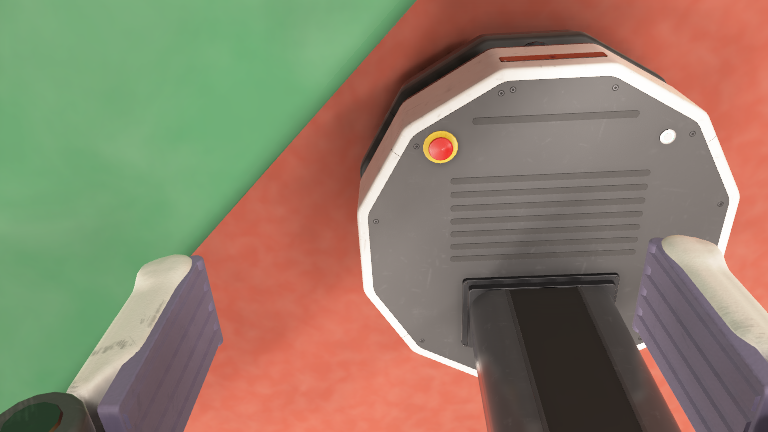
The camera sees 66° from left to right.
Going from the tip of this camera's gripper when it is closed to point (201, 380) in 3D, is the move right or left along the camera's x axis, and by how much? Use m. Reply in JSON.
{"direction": "left", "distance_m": 0.048}

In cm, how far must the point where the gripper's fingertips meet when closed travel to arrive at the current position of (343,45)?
8.3

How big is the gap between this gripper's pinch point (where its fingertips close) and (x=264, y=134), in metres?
0.086

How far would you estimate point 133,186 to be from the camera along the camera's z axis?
0.664 ft

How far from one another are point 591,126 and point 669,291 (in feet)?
2.364

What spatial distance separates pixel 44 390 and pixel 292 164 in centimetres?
86.7

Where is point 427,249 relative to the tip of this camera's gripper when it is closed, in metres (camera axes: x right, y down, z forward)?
(0.056, 0.034, 0.755)

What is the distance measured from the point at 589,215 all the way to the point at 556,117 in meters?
0.165

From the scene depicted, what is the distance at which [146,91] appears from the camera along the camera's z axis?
0.185m

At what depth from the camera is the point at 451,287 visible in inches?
36.41

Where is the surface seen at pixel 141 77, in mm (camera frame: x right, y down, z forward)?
(-75, -43, 183)

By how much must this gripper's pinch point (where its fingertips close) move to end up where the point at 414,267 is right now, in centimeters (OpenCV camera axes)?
(3.8, 6.2, 77.2)

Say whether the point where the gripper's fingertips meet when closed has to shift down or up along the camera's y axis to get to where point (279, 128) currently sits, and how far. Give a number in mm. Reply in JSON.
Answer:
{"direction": "up", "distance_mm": 45}

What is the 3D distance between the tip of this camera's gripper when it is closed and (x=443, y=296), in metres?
0.811

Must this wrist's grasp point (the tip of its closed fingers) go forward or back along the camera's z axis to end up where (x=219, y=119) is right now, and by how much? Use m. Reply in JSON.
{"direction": "forward", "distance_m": 0.055}

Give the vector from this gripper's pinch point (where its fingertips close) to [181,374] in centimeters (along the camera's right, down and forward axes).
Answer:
(-4.9, 1.5, -1.8)

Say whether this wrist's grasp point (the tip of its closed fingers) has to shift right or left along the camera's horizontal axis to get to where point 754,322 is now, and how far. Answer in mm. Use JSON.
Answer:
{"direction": "right", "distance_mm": 54}

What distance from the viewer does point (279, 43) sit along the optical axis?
0.582 ft

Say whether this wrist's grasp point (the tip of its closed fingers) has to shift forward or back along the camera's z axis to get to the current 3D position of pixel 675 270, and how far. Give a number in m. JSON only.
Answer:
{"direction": "back", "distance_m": 0.019}

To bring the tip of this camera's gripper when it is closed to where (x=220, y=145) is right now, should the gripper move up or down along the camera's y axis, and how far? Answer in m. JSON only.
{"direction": "up", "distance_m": 0.040}
